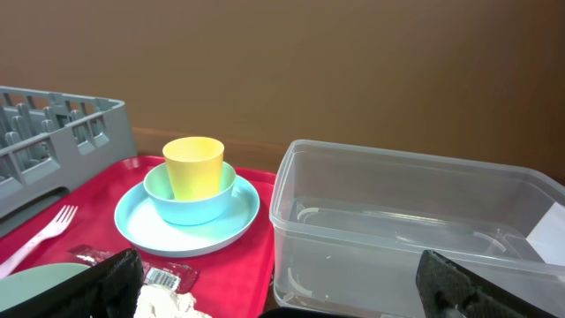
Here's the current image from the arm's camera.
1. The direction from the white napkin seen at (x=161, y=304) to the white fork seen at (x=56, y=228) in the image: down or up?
up
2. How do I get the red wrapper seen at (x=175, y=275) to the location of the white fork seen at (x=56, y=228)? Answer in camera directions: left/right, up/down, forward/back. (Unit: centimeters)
16.4 centimeters to the left, 3.5 centimeters up, 5.1 centimeters forward
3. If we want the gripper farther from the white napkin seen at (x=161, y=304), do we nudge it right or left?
right
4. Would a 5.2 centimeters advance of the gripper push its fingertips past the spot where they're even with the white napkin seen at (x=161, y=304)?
nope
